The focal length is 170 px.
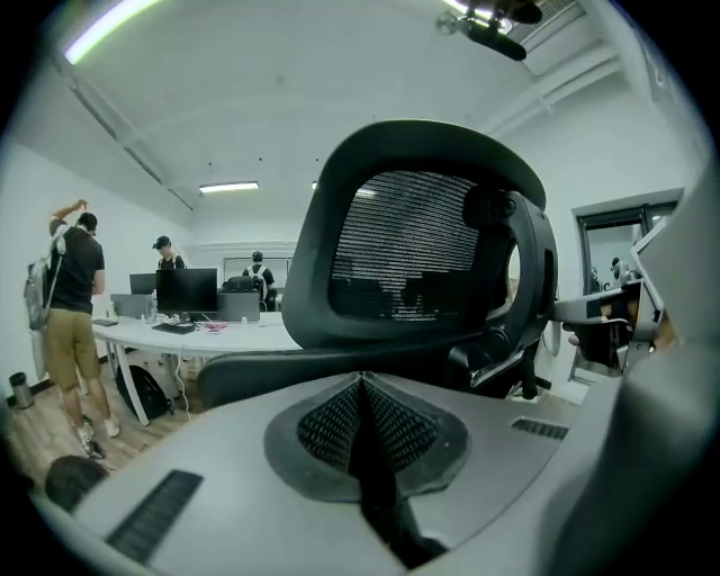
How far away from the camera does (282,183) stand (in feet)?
11.339

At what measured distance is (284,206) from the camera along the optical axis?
3.951 metres

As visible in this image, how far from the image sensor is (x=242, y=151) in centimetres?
222.6

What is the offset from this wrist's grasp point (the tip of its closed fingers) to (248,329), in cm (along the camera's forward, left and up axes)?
(100.2, 83.9, -23.7)

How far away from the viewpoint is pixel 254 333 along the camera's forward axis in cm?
102.7

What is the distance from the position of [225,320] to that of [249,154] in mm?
3169

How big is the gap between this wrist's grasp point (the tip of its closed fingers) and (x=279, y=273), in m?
4.960

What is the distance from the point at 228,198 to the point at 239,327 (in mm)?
4397

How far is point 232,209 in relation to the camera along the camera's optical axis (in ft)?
11.765

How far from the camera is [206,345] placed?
715 mm

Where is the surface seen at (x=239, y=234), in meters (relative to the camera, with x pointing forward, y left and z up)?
(3.739, 3.128, 1.434)

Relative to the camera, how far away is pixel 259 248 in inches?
152.28

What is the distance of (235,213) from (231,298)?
383.6 centimetres

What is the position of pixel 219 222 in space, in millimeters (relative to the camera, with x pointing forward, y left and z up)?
(3543, 3679, 1782)

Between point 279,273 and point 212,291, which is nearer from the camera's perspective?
point 212,291

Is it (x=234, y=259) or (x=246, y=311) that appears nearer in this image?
(x=246, y=311)

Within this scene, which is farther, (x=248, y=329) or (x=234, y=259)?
(x=234, y=259)

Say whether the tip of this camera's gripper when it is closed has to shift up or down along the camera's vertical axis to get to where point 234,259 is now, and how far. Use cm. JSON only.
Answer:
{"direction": "up", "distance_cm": 91.4}

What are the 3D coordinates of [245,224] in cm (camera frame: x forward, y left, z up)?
(375.4, 295.5, 169.7)

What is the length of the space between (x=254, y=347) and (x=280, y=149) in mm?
3395

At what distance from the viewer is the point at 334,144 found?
244.3 centimetres

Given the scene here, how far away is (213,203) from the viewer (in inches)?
133.67

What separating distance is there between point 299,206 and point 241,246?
183.1 centimetres

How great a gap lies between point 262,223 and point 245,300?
11.576 ft
